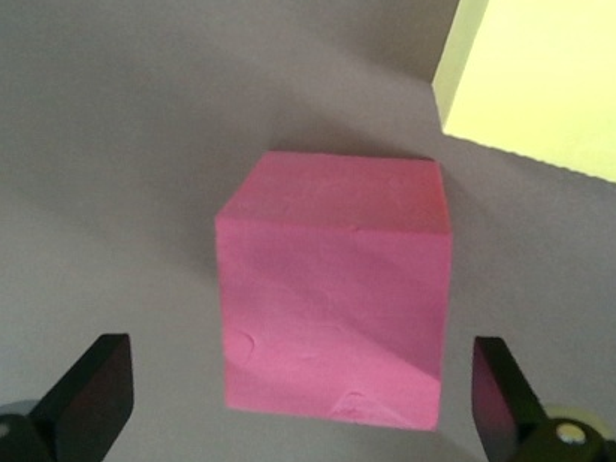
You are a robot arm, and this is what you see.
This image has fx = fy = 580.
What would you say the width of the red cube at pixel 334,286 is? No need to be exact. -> approximately 2 in
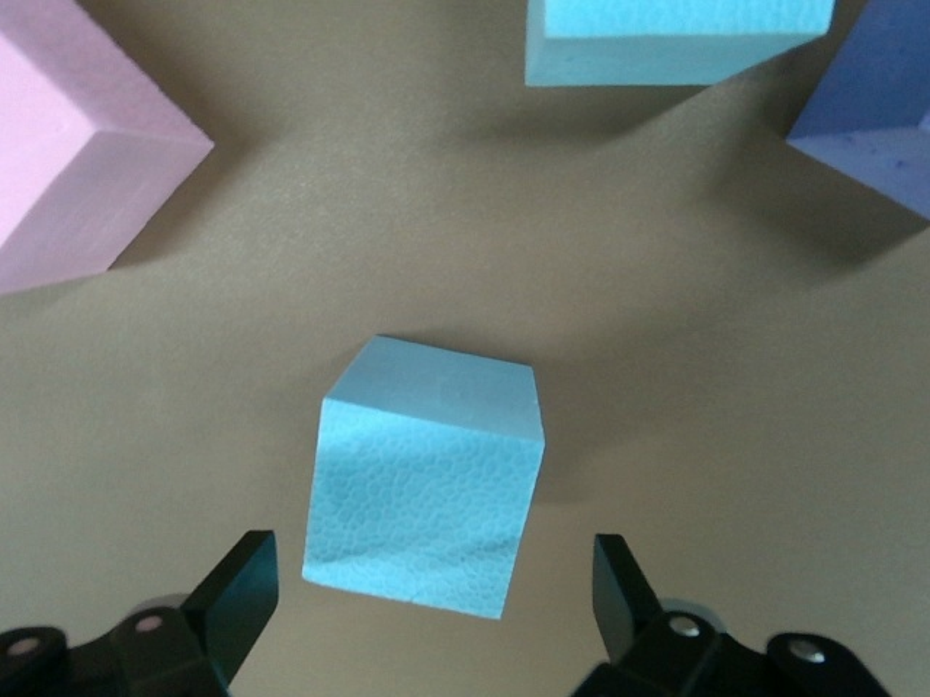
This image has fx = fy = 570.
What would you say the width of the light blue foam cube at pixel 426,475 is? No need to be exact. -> approximately 2 in
